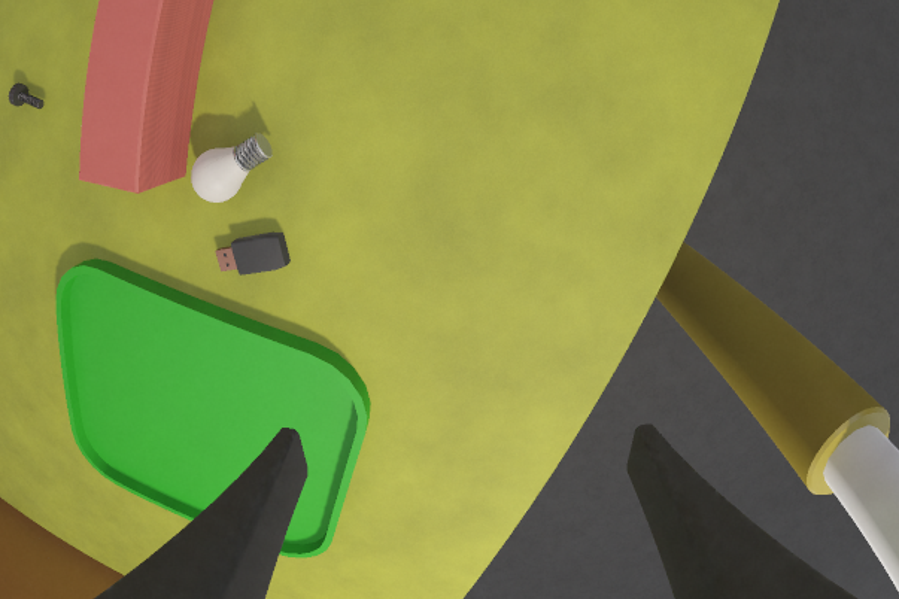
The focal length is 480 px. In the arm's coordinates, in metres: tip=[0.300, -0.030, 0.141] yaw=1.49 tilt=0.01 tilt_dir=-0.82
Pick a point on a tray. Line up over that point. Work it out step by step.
Tray: pixel (202, 397)
Spot straight below the gripper: (466, 258)
Offset right in the picture ≈ -0.170 m
Offset up in the picture ≈ -0.090 m
Picture right, in the arm's axes = (cos(yaw), sin(yaw)) = (cos(1.49), sin(1.49)) = (0.081, 0.997)
Picture up, in the arm's axes = (-sin(yaw), cos(yaw)) = (-0.997, 0.081)
Move = offset right × picture right + offset up × picture up = -0.170 × (0.081, 0.997) + (-0.090) × (-0.997, 0.081) = (0.076, -0.177) m
New position = tip + move = (0.300, -0.030) + (0.076, -0.177) = (0.376, -0.207) m
Distance to move = √(0.076² + (-0.177)²) = 0.193 m
Lined up to begin with (within 0.02 m)? 0.193 ≥ 0.02, so no
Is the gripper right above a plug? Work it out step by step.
Plug: pixel (255, 254)
Spot straight below the gripper: (466, 258)
Offset right in the picture ≈ -0.108 m
Offset up in the picture ≈ 0.007 m
Picture right, in the arm's axes = (cos(yaw), sin(yaw)) = (cos(1.49), sin(1.49)) = (0.081, 0.997)
Picture up, in the arm's axes = (-sin(yaw), cos(yaw)) = (-0.997, 0.081)
Move = offset right × picture right + offset up × picture up = -0.108 × (0.081, 0.997) + 0.007 × (-0.997, 0.081) = (-0.016, -0.107) m
New position = tip + move = (0.300, -0.030) + (-0.016, -0.107) = (0.284, -0.137) m
Distance to move = √((-0.016)² + (-0.107)²) = 0.108 m
Lined up (within 0.02 m)? 0.108 ≥ 0.02, so no
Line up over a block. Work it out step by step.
Block: pixel (143, 75)
Spot straight below the gripper: (466, 258)
Offset right in the picture ≈ -0.138 m
Offset up in the picture ≈ 0.100 m
Picture right, in the arm's axes = (cos(yaw), sin(yaw)) = (cos(1.49), sin(1.49)) = (0.081, 0.997)
Picture up, in the arm's axes = (-sin(yaw), cos(yaw)) = (-0.997, 0.081)
Move = offset right × picture right + offset up × picture up = -0.138 × (0.081, 0.997) + 0.100 × (-0.997, 0.081) = (-0.111, -0.129) m
New position = tip + move = (0.300, -0.030) + (-0.111, -0.129) = (0.189, -0.159) m
Distance to move = √((-0.111)² + (-0.129)²) = 0.170 m
Lined up to begin with (within 0.02 m)? 0.170 ≥ 0.02, so no
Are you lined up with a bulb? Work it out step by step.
Bulb: pixel (228, 169)
Spot straight below the gripper: (466, 258)
Offset right in the picture ≈ -0.111 m
Offset up in the picture ≈ 0.052 m
Picture right, in the arm's axes = (cos(yaw), sin(yaw)) = (cos(1.49), sin(1.49)) = (0.081, 0.997)
Picture up, in the arm's axes = (-sin(yaw), cos(yaw)) = (-0.997, 0.081)
Move = offset right × picture right + offset up × picture up = -0.111 × (0.081, 0.997) + 0.052 × (-0.997, 0.081) = (-0.061, -0.106) m
New position = tip + move = (0.300, -0.030) + (-0.061, -0.106) = (0.239, -0.136) m
Distance to move = √((-0.061)² + (-0.106)²) = 0.122 m
Lined up (within 0.02 m)? 0.122 ≥ 0.02, so no
